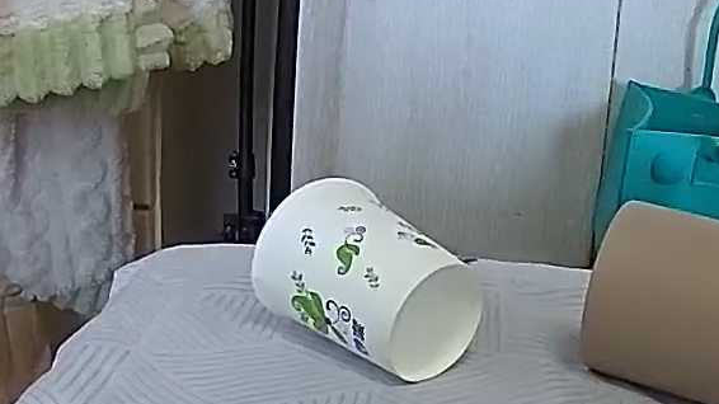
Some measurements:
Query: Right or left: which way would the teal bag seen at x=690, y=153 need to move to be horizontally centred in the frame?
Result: left
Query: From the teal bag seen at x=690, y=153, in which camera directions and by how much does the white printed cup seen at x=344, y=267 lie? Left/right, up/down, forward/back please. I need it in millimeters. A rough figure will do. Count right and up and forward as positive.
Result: -258, -145, -463
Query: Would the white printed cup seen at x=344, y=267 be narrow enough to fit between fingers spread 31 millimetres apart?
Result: No
